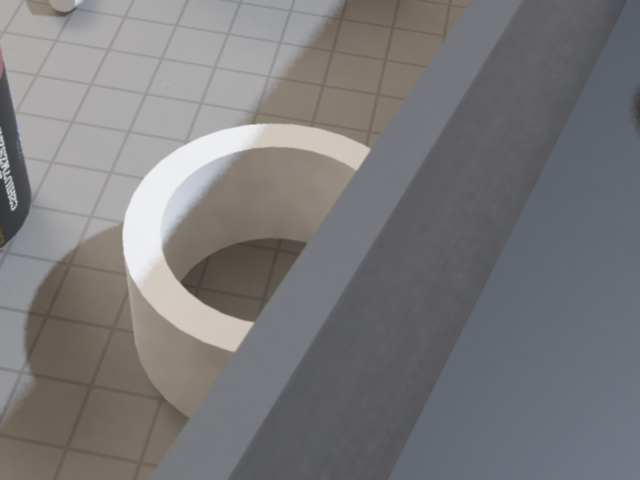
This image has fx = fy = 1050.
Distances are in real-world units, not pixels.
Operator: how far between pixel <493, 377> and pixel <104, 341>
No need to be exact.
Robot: 0.13 metres
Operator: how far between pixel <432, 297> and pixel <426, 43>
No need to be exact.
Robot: 0.24 metres
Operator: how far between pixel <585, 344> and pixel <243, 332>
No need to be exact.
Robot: 0.13 metres
